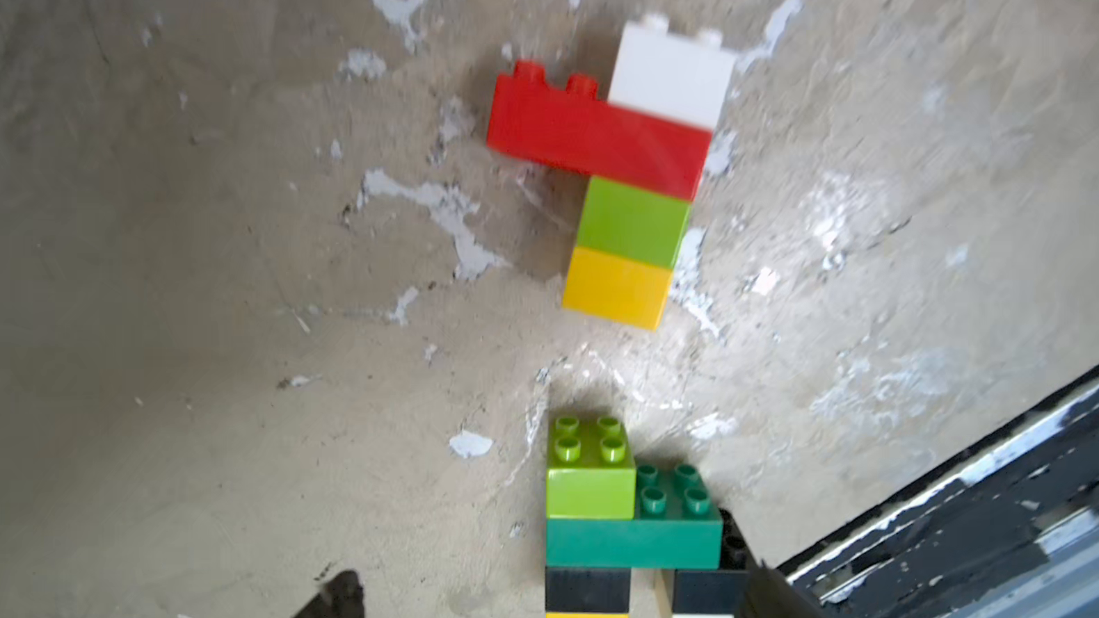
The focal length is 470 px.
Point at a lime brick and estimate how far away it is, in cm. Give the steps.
Location: (592, 464)
Edge pixels: (547, 468), (636, 468)
Size in pixels = 636 - 547 = 89 px
Physical size: about 3.1 cm
Distance from the camera = focal length * physical size / size in pixels = 470 * 3.1 / 89 = 16.4 cm
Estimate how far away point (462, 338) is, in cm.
18.4
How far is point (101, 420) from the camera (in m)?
0.20
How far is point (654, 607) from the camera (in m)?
0.22
